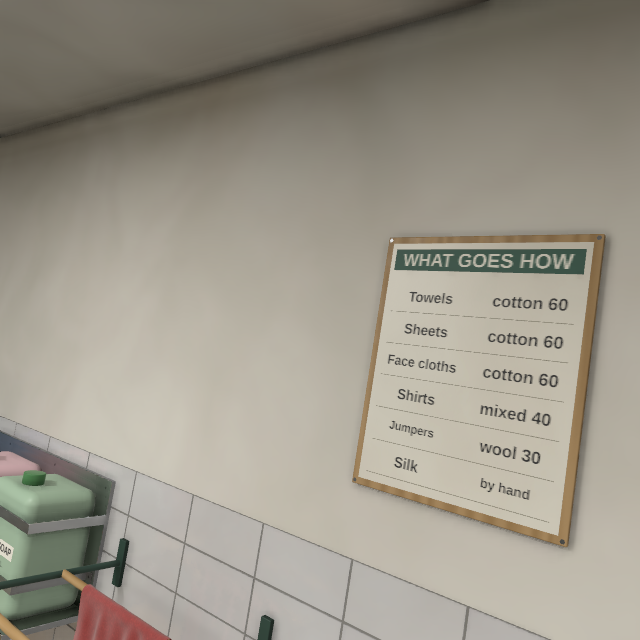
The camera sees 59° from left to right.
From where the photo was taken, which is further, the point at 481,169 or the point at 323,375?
the point at 323,375

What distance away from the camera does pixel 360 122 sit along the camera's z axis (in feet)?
3.51

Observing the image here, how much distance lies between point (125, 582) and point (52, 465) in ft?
1.35

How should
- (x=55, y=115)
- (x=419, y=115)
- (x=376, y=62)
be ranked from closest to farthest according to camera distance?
1. (x=419, y=115)
2. (x=376, y=62)
3. (x=55, y=115)

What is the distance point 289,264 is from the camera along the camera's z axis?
3.670 ft

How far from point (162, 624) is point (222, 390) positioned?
1.619 feet

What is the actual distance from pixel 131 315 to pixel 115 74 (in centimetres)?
61.6

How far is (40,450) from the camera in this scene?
153.5 cm

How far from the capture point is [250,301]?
116.6 cm

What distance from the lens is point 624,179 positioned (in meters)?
0.77

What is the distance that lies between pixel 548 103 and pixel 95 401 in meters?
1.21

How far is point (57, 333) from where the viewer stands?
1.61 metres

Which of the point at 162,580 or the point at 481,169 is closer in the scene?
the point at 481,169

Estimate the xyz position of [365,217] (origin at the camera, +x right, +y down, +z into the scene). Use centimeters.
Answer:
(8.3, -18.6, 102.6)

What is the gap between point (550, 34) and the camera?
873 mm

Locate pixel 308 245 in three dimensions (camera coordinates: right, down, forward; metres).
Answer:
(-0.022, -0.145, 1.097)

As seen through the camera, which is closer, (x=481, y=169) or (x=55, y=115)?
(x=481, y=169)

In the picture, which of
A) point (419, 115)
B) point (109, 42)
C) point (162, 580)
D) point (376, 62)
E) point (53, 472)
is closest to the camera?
point (419, 115)

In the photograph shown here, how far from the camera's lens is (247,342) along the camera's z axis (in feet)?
3.78

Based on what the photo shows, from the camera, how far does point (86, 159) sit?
1.68 metres

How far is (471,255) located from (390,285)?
147 mm

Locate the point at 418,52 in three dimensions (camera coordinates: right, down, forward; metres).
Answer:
(0.177, -0.481, 1.017)

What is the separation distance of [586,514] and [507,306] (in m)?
0.30
